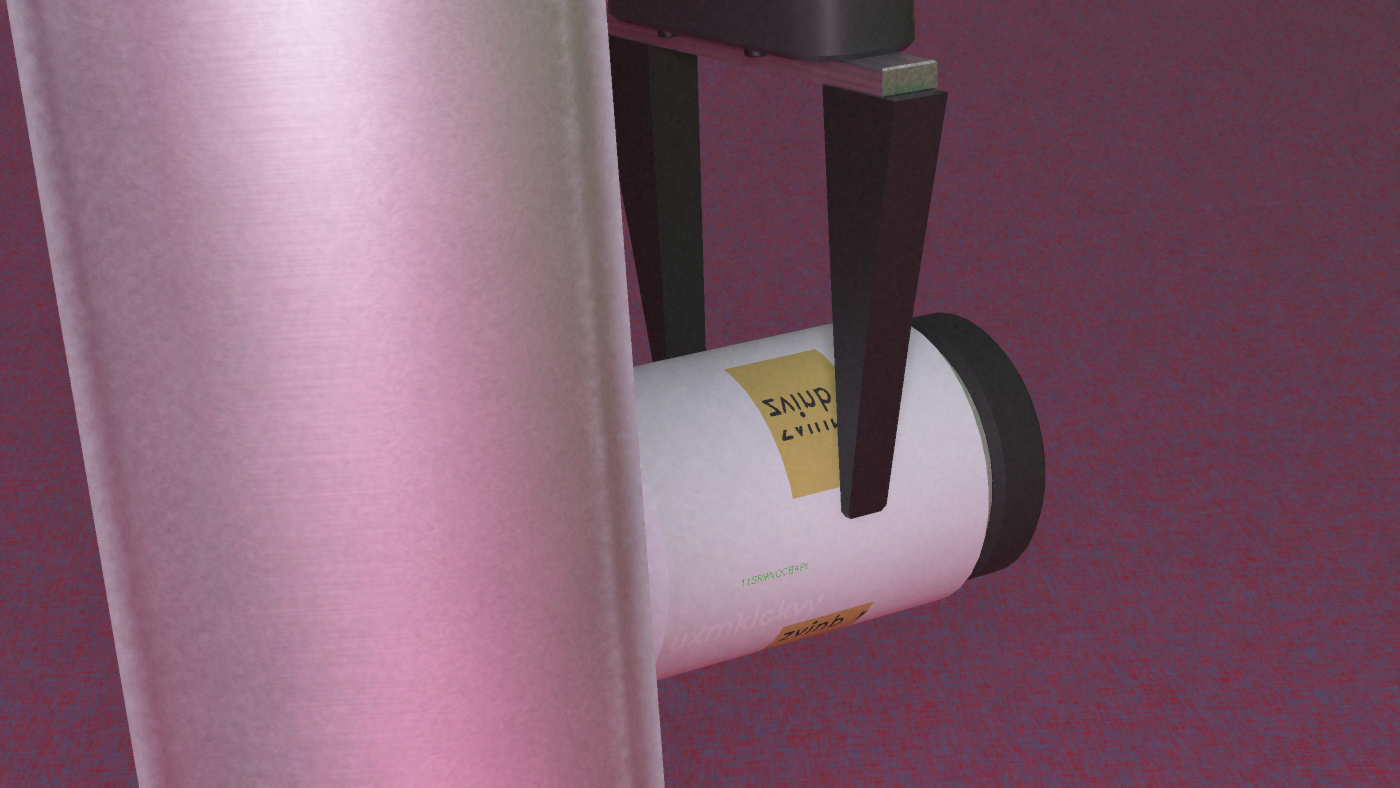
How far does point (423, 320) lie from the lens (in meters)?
0.257

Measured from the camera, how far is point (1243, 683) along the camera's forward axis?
4.435 ft

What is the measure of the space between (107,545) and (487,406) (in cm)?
4.4

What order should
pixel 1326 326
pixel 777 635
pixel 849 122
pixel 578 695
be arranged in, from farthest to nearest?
pixel 1326 326 → pixel 777 635 → pixel 849 122 → pixel 578 695

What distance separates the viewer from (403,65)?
24.7 cm

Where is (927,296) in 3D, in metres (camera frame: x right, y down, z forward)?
(0.163, -0.070, 2.064)

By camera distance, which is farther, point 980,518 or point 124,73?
point 980,518

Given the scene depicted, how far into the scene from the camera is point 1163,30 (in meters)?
3.124

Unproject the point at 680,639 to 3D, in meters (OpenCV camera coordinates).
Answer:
(-0.004, 0.051, 0.600)

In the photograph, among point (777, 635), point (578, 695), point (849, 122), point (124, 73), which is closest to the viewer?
point (124, 73)

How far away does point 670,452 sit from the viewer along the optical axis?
0.596 meters

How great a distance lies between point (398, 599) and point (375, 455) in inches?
0.59

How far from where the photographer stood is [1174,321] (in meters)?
1.974

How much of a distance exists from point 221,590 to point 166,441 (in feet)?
0.051

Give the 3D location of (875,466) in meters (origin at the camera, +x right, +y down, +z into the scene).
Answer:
(0.037, 0.015, 0.607)

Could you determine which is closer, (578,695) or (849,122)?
(578,695)

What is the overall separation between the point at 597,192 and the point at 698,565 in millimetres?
328

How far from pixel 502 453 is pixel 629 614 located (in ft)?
0.103

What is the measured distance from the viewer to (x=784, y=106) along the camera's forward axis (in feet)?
9.125

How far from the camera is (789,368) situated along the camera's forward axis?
0.623 metres

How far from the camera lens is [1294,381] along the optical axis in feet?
5.988

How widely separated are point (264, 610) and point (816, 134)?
2.394m
